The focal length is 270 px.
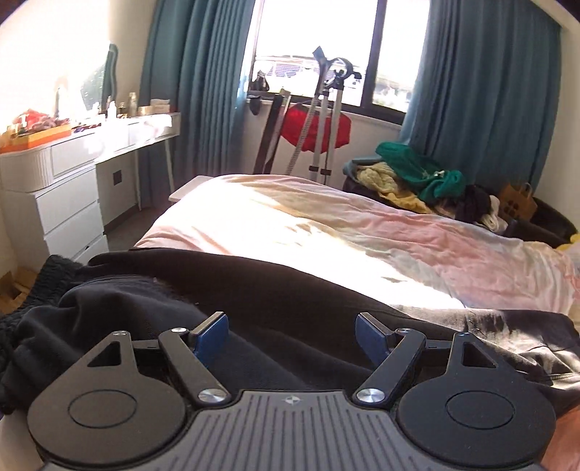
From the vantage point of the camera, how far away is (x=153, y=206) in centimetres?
193.5

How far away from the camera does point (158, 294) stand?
0.26 m

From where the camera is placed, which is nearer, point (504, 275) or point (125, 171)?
point (504, 275)

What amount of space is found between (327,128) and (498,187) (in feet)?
4.61

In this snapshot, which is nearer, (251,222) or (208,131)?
(251,222)

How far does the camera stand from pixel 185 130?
1.66 m

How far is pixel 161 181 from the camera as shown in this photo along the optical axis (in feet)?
5.95

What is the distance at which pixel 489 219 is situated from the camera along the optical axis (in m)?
1.21

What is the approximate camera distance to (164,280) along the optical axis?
0.969 feet

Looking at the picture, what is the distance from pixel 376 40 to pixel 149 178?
77.69 inches

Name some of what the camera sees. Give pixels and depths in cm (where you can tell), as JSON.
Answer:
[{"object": "white dresser", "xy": [54, 188]}, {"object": "black trousers", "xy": [275, 289], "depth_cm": 30.1}, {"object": "window", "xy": [311, 47]}, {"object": "bed", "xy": [326, 232], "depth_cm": 55.0}]

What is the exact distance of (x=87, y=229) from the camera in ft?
3.08

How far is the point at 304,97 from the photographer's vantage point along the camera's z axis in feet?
5.45

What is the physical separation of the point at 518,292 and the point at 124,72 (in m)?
2.29

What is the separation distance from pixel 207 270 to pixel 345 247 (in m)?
0.30

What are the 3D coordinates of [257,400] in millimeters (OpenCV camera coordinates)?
(-9, 36, 58)

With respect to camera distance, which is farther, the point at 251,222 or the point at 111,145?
the point at 111,145

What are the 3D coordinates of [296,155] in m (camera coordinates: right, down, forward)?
(0.014, -0.451, 1.201)
